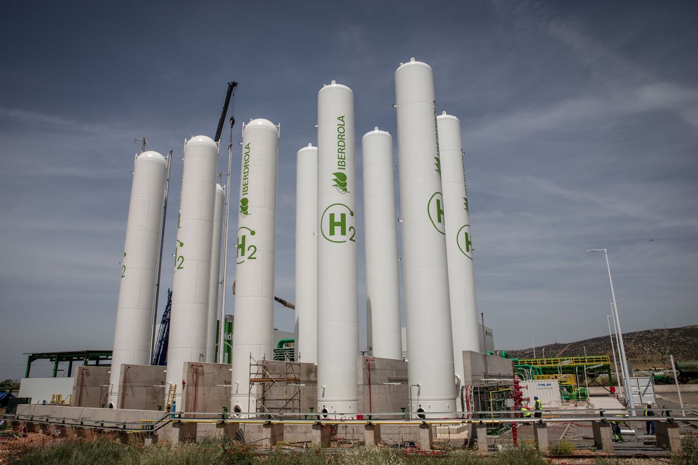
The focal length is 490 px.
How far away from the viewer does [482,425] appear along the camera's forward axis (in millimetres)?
18281

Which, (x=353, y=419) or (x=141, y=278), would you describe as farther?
(x=141, y=278)

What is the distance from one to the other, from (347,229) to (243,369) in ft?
32.2

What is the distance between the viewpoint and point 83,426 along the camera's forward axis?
25312mm

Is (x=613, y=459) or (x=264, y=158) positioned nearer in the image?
(x=613, y=459)

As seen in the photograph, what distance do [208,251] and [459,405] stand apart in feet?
61.0

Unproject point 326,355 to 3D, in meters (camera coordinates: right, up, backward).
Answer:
(-1.15, -6.23, -24.91)

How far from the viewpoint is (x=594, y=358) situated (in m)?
68.1

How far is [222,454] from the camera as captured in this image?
1628 centimetres

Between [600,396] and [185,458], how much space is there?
60.4 metres

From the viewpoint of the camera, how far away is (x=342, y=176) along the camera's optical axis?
27.5 m

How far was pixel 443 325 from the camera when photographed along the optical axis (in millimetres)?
23891

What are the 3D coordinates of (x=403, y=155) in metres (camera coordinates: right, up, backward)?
(3.02, 4.24, -27.02)

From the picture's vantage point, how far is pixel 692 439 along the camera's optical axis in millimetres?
16344

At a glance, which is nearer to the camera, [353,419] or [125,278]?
[353,419]

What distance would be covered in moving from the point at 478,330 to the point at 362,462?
1986 centimetres

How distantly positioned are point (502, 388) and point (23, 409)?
104ft

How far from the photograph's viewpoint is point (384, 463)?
13.9 meters

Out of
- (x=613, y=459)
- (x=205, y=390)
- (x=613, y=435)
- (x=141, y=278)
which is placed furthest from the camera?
(x=141, y=278)

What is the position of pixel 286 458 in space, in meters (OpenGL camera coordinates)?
(-2.02, -7.25, -15.75)

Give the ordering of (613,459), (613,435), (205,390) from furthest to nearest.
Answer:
(205,390), (613,435), (613,459)

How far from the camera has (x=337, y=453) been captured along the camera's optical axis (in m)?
17.1

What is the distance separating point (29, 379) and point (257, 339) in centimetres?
4143
